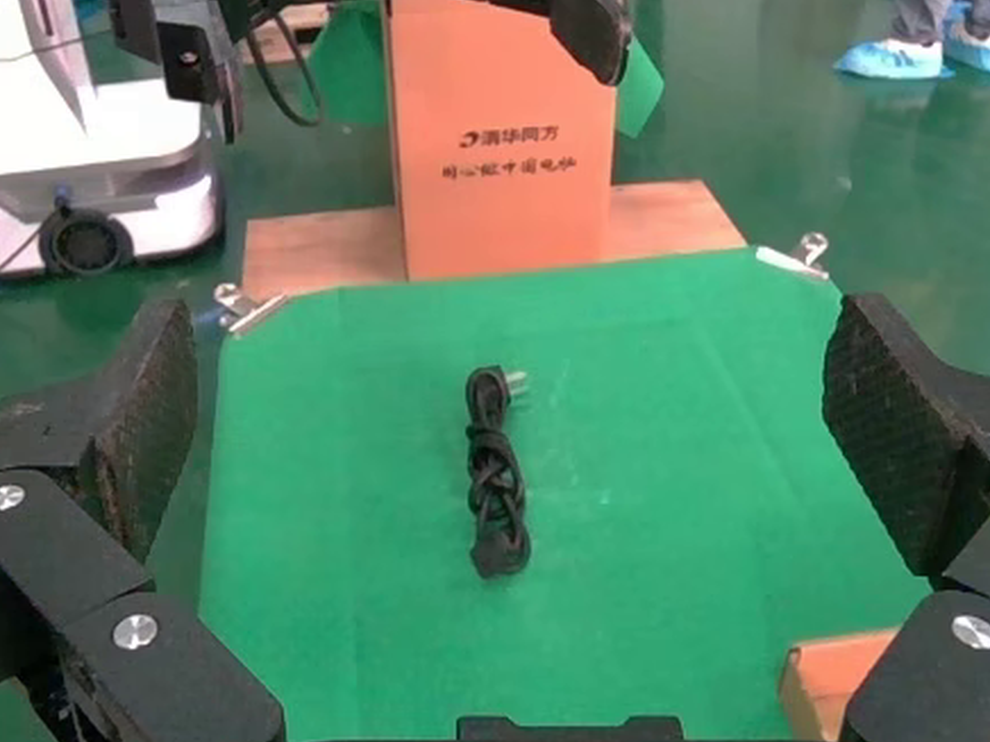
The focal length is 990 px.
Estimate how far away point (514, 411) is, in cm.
84.4
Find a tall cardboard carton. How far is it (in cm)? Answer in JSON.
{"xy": [502, 110], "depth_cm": 178.5}
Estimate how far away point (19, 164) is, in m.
2.122
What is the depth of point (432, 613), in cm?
67.8
